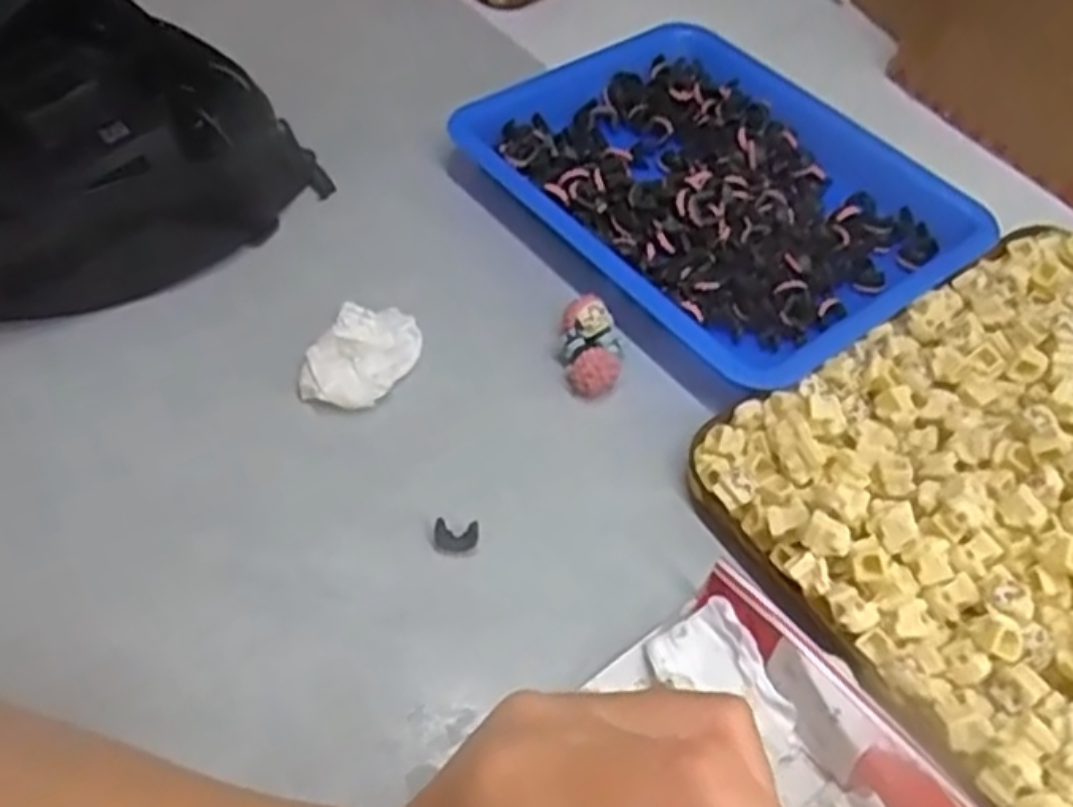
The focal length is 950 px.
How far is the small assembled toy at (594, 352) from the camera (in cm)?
39.3
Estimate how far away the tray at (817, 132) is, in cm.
45.2
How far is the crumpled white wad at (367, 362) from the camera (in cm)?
38.6
